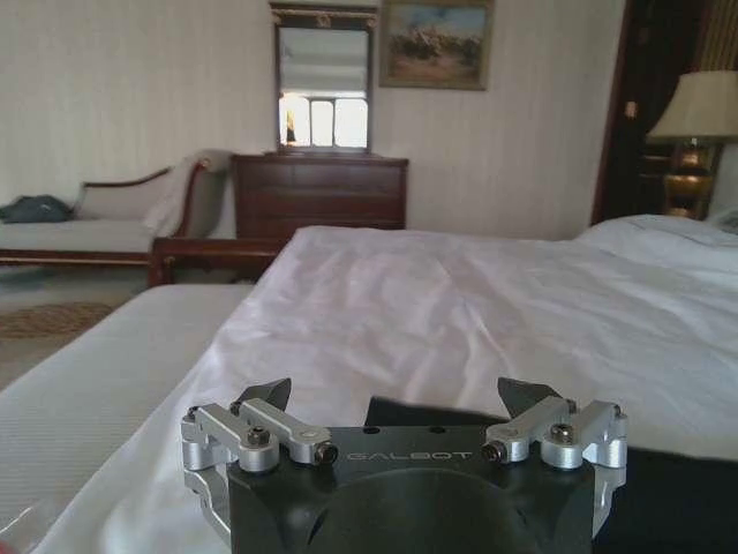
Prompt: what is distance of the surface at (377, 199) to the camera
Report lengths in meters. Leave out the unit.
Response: 3.06

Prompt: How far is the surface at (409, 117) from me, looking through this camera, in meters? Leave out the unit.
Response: 3.38

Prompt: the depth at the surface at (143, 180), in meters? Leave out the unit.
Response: 3.27

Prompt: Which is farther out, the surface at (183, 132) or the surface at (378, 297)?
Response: surface at (183, 132)

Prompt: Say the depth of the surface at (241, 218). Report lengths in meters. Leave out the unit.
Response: 3.03

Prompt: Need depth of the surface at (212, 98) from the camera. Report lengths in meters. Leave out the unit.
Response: 3.26

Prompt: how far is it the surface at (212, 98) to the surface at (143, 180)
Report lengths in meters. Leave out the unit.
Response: 0.77

